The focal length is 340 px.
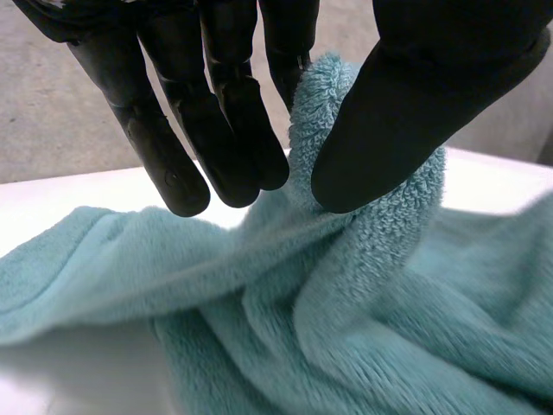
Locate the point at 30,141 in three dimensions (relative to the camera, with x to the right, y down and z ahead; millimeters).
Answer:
(-410, -115, 559)

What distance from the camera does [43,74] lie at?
539 millimetres

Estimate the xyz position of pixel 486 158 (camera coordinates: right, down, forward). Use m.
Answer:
(0.446, -0.110, 0.719)

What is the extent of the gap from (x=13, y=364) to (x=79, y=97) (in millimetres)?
478

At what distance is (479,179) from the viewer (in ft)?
2.006

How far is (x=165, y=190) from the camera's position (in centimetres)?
11.7

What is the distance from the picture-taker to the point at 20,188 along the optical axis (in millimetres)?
538

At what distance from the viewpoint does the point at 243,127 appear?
0.137m

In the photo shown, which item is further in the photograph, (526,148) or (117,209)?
(526,148)

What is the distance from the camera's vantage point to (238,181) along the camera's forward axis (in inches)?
5.07

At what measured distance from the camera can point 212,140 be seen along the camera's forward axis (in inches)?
5.01

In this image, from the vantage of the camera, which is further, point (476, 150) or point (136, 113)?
point (476, 150)

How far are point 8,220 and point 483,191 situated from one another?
0.708 metres

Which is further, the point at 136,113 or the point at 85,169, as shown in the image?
the point at 85,169

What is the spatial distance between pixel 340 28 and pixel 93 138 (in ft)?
1.901

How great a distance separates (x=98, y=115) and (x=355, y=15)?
59.9cm

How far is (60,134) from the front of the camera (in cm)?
57.6

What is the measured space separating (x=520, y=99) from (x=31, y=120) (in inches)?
56.66

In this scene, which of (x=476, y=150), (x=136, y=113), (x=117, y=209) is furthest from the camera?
(x=476, y=150)

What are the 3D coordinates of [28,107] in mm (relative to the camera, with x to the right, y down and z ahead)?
(-403, -166, 543)

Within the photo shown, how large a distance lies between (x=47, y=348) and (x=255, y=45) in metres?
0.636

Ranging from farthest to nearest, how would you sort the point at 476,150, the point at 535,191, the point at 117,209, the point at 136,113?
the point at 476,150
the point at 535,191
the point at 117,209
the point at 136,113

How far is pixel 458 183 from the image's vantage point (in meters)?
0.596
